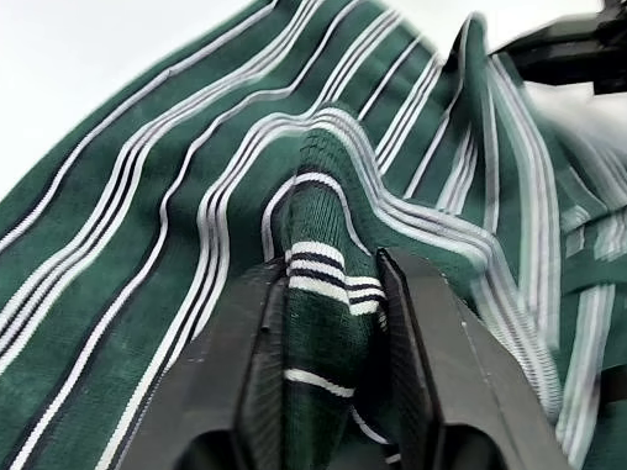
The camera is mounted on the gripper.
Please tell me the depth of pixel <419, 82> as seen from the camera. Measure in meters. roughly 0.197 m
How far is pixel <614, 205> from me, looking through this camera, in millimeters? roughly 192 mm
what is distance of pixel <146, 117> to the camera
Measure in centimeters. roughly 14.2 cm
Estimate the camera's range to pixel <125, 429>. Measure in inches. roughly 3.4 in
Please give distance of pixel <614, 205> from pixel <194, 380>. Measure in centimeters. roughly 22.1 cm
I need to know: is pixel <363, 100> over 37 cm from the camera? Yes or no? no
